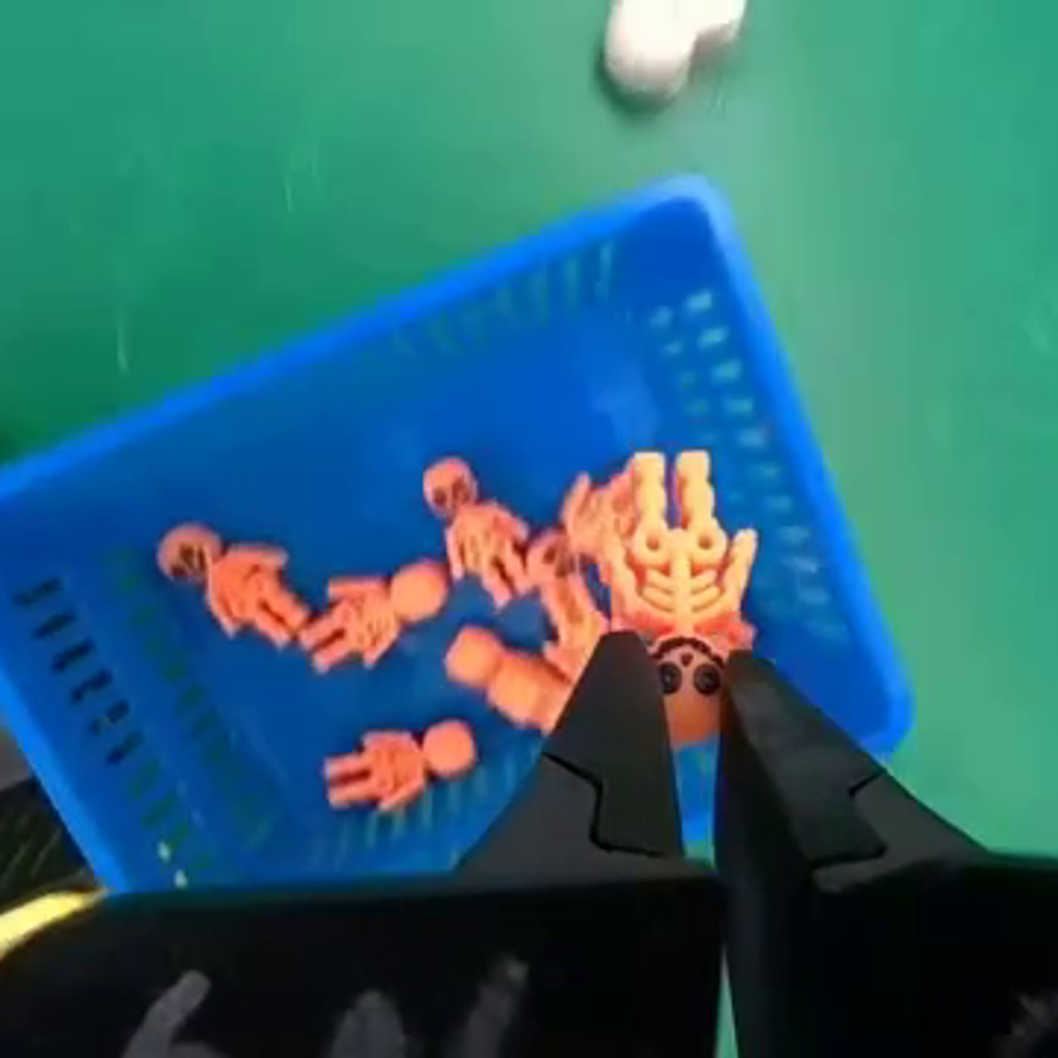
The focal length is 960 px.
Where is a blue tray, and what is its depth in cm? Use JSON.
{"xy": [577, 354], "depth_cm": 21.5}
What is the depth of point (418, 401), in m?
0.214
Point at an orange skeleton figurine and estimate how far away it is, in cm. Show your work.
Pixel: (486, 530)
Opposite edges: (424, 487), (524, 587)
Size in pixels = sqrt((524 - 424)^2 + (587 - 487)^2) = 141 px
Real size ≈ 3.2 cm
Depth = focal length * real size / size in pixels = 960 * 3.2 / 141 = 21.8 cm
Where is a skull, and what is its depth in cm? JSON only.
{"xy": [448, 480], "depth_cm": 21.1}
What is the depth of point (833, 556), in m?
0.175
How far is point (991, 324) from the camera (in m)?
0.226
